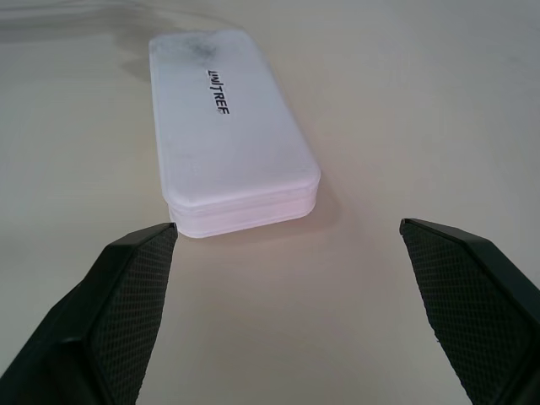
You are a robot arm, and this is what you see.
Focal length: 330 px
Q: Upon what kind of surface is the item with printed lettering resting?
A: A plain, pale surface
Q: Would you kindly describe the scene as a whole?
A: A white case with rounded corners and dark printed lettering lies on a plain, light-coloured surface. Two black, textured gripper fingers extend into view from the lower left and lower right. The rest of the surface appears largely empty, apart from soft shadows.
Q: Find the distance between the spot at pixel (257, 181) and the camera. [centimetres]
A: 14.7 centimetres
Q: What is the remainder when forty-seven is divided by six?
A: Five
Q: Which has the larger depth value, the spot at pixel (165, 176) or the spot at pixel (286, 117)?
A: the spot at pixel (286, 117)
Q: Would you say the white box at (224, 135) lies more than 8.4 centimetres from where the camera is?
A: yes
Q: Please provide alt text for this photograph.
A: A white rectangular case with rounded corners lies between and beyond two dark gripper fingers.
